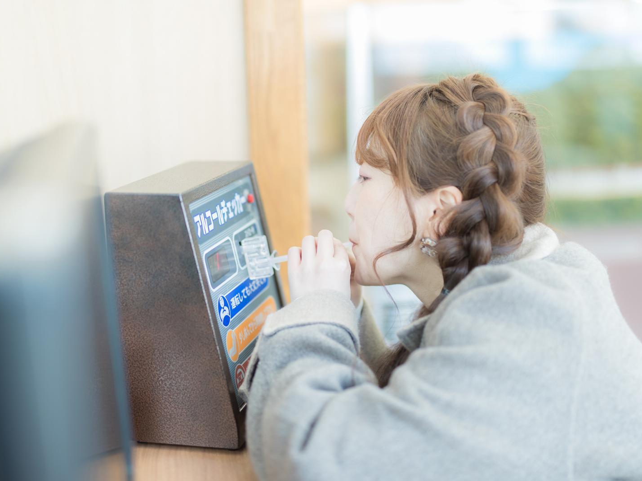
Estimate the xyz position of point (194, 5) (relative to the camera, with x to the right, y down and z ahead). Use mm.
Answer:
(-218, -405, 1091)

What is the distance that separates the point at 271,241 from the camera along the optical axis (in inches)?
41.1

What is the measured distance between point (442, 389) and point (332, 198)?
1442 mm

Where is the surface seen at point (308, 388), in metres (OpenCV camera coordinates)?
(-0.01, 0.15, 0.63)

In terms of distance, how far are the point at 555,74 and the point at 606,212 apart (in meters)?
0.83

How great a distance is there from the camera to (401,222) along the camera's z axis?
2.74 feet

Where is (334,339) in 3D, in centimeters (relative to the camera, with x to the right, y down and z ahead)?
(1, 11, 71)

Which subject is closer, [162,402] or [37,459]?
[37,459]

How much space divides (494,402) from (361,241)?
1.07ft

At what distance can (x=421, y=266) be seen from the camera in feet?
2.82

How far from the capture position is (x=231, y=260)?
0.85 m

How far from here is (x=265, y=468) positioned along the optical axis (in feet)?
2.12

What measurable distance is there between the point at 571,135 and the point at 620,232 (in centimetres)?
64

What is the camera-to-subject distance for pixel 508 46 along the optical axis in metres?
2.86

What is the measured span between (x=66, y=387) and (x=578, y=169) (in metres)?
3.44

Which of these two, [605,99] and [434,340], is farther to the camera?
[605,99]

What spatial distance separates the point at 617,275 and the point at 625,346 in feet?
10.3

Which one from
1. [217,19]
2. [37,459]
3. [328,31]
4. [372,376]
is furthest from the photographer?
[328,31]

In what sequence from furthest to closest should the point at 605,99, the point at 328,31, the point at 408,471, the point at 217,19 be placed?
1. the point at 605,99
2. the point at 328,31
3. the point at 217,19
4. the point at 408,471

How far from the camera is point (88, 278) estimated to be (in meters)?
0.38

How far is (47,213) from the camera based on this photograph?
320 millimetres

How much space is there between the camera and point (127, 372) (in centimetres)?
78

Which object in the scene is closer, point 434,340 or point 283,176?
point 434,340
